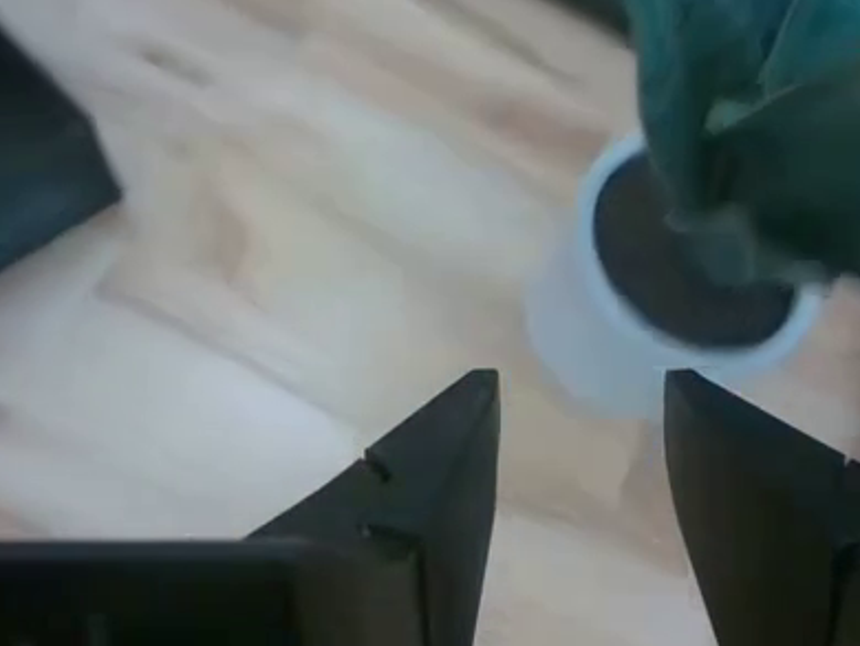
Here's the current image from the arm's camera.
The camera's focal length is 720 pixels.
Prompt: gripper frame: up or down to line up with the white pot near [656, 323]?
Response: The gripper should go down.

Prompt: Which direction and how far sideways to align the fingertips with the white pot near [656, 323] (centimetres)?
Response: Around 3.6 cm right.

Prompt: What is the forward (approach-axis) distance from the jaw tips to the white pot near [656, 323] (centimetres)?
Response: Close to 12.1 cm.

